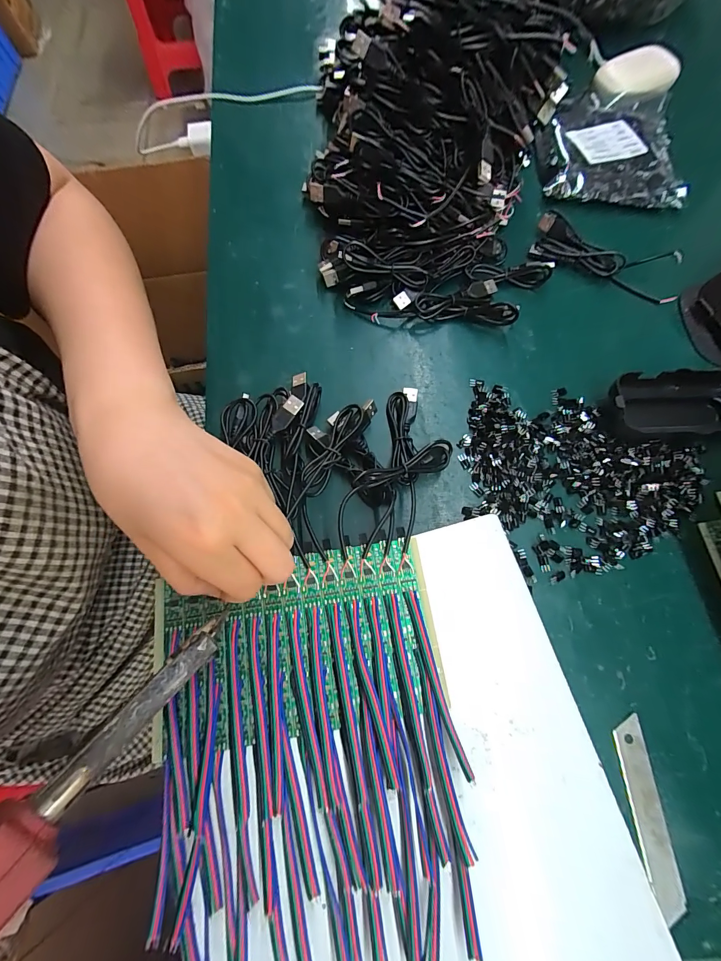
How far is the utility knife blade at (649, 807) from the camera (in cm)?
21.7
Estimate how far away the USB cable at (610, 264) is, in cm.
34.1
